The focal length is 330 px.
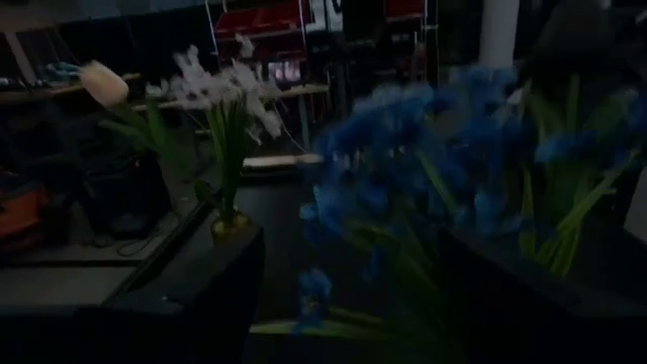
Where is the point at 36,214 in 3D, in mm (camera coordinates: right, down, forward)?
(-1990, 205, 2229)

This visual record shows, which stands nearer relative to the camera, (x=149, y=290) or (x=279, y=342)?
(x=149, y=290)

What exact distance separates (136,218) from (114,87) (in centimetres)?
230.2

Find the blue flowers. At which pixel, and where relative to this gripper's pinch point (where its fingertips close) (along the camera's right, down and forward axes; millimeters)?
(456, 173), offset (52, -25, 45)

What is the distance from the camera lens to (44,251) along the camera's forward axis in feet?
7.46

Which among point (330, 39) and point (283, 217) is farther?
point (330, 39)

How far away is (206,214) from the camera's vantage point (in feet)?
2.31

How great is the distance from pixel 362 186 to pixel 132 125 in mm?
375

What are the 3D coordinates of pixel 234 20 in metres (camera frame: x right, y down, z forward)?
(-1.100, -1.975, 3.905)

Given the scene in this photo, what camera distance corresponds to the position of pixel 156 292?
6.3cm

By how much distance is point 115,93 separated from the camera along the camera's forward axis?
373mm

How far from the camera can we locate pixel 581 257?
44.8 centimetres

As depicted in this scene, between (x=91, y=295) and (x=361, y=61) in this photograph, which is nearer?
(x=91, y=295)

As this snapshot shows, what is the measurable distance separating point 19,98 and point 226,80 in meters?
3.56

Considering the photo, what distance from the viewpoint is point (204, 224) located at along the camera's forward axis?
2.189 ft

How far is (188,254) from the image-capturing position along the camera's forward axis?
579 millimetres

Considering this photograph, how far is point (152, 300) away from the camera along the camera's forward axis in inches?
2.34

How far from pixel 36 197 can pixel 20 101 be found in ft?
3.99
